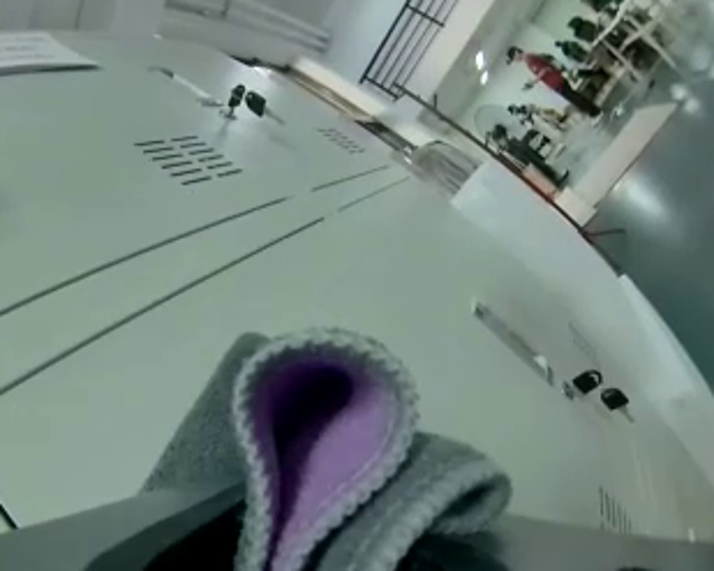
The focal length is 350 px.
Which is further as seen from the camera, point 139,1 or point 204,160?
point 139,1

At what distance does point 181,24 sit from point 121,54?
437.5cm

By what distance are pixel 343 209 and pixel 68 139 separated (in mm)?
224

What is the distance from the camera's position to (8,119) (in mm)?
152

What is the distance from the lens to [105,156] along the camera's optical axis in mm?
182

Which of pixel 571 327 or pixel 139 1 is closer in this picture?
pixel 571 327

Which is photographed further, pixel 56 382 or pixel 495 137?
pixel 495 137

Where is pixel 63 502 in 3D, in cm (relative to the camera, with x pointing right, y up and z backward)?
(-8.2, -6.3, -6.6)

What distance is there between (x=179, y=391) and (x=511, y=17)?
6862 mm

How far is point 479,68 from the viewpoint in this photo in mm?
5215

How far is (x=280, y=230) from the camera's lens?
0.756 feet

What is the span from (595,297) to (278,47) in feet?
19.00

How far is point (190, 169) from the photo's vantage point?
0.732 feet

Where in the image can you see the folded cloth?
[331,435]

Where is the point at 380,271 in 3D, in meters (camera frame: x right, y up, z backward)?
(0.017, 0.010, -0.264)

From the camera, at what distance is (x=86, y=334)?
0.10 m

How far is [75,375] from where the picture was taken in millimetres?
92

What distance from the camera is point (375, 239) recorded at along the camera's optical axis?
0.987 feet
